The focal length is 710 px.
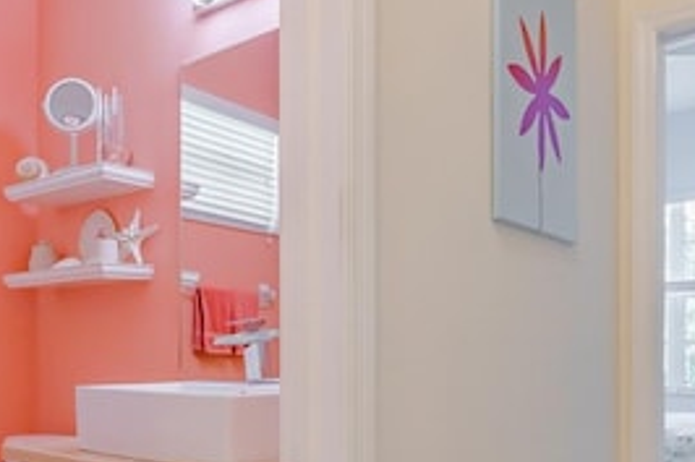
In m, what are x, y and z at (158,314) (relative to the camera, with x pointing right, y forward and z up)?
(-0.64, 2.33, -0.29)

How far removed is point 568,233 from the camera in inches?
65.4

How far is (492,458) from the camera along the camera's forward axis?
4.24 feet

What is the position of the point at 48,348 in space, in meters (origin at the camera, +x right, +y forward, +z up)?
(-1.15, 2.64, -0.46)

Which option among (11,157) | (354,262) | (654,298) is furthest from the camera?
(11,157)

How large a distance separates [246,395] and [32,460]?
65 centimetres

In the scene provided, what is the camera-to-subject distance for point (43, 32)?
2897 millimetres

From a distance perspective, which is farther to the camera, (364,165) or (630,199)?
(630,199)

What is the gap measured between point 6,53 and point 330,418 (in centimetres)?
240

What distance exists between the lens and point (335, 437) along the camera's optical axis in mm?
974

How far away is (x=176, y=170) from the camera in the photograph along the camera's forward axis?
92.6 inches

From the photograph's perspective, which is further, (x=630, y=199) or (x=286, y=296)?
(x=630, y=199)

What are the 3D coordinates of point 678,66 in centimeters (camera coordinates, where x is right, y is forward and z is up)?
(202, 470, 95)

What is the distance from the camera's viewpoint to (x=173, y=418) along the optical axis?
1.36 meters

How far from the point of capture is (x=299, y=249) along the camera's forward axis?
1054 mm

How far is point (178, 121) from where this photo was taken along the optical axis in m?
2.39

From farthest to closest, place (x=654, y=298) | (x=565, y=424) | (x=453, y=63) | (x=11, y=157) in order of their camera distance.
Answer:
(x=11, y=157) → (x=654, y=298) → (x=565, y=424) → (x=453, y=63)

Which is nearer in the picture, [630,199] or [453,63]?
[453,63]

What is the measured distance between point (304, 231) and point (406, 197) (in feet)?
0.60

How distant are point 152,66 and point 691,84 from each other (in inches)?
151

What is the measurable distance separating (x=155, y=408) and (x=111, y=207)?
1.28 meters

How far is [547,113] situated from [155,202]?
53.3 inches

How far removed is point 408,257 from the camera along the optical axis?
1.13 metres
